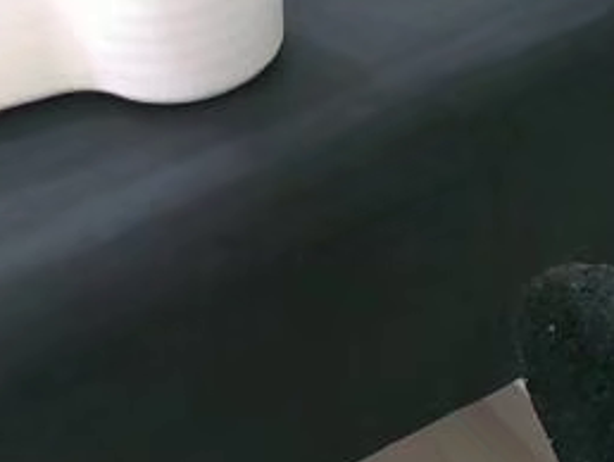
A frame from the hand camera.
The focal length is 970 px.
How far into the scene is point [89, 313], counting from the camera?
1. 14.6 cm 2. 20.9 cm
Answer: 2.
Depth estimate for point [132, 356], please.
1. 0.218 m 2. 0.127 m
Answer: 1.
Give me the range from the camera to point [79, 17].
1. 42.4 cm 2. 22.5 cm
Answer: 2.
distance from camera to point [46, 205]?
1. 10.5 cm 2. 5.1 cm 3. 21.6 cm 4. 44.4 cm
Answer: 3.
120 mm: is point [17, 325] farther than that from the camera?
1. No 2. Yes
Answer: 2.
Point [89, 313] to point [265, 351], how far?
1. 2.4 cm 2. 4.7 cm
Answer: 2.
